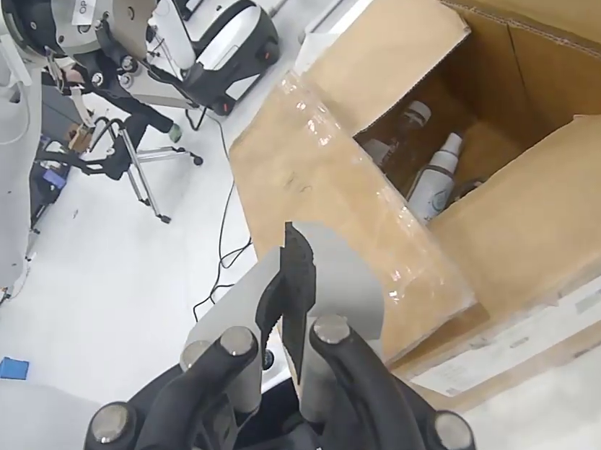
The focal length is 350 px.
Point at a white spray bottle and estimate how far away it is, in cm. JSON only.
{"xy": [441, 171], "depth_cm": 34.3}
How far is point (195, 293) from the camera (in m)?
1.78
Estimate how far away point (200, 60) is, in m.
2.14
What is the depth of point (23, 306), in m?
3.74
